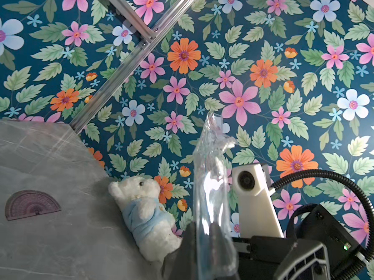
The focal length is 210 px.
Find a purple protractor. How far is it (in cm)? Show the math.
Pixel: (32, 204)
Endpoints: (28, 190), (34, 215)
Apparent span = √((34 - 28)² + (215 - 190)²) = 26 px
Physical span ≈ 5.3 cm
Depth = focal length × physical span / apparent span = 210 × 5.3 / 26 = 42.8 cm
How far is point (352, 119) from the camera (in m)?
0.630
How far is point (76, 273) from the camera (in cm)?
38.4
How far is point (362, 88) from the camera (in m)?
0.632
